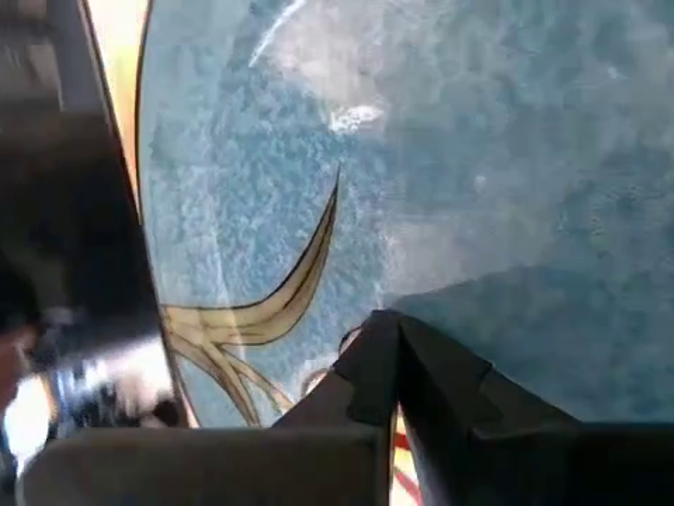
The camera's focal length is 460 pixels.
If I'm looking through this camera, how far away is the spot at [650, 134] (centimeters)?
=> 6.4 centimeters.
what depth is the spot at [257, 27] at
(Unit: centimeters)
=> 11.4 centimeters.
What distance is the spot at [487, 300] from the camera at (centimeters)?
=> 8.7 centimeters.
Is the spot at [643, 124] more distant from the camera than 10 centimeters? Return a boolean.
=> False
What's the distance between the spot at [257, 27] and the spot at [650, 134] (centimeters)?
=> 9.1 centimeters.
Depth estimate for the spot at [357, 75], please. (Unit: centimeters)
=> 9.7 centimeters.
